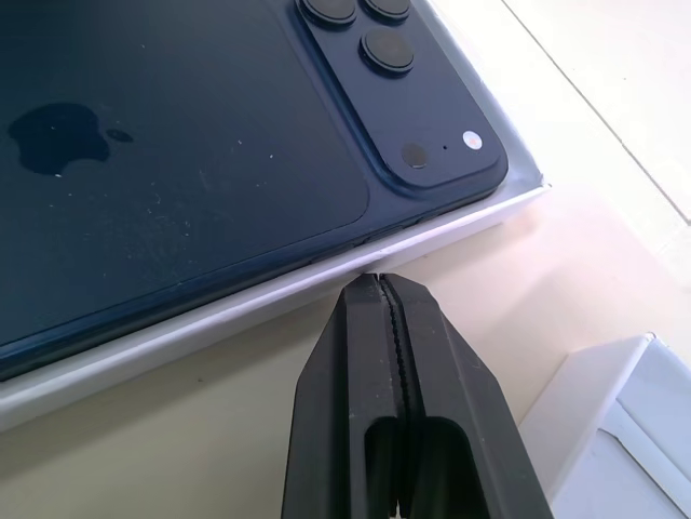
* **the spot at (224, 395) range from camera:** 93mm
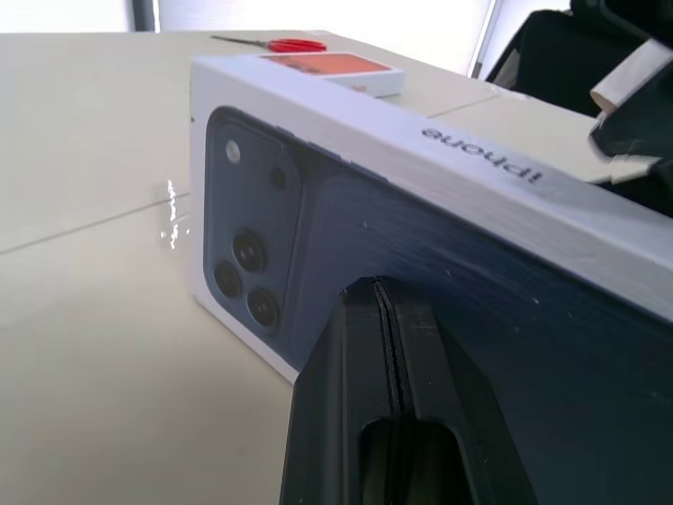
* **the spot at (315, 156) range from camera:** 106mm
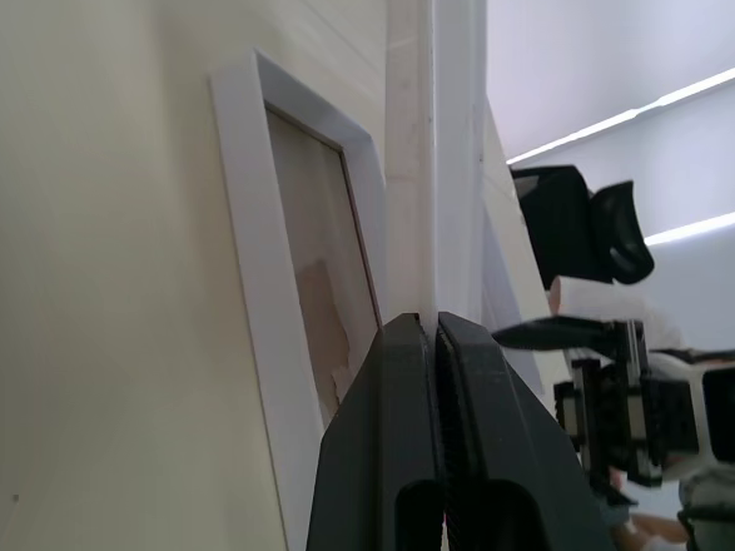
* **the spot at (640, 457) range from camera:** 216mm
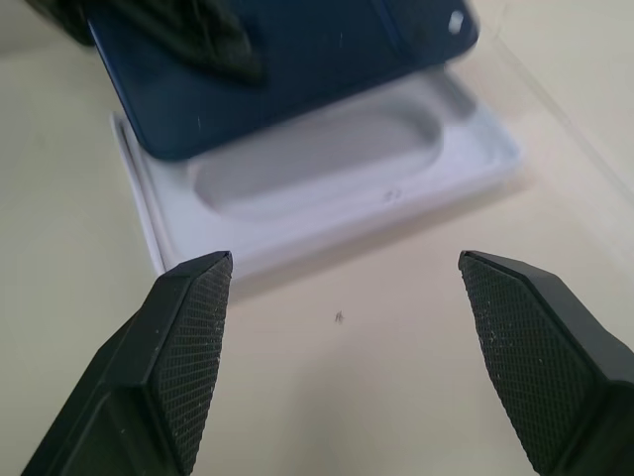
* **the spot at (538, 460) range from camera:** 68mm
